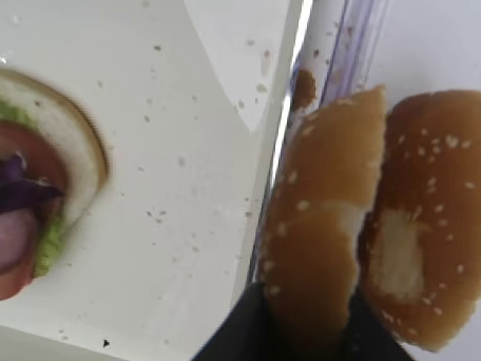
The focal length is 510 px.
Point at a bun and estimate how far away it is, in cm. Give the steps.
Position in the image: (436, 232)
Opposite edges: (412, 343), (469, 91)
Size in the image = √((469 - 412)² + (343 - 91)²) = 258 px
Physical size ≈ 8.2 cm
Distance = focal length · physical size / size in the image = 510 · 8.2 / 258 = 16.2 cm
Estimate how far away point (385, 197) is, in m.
0.167
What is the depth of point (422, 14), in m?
0.204
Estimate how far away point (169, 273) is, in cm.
26.6
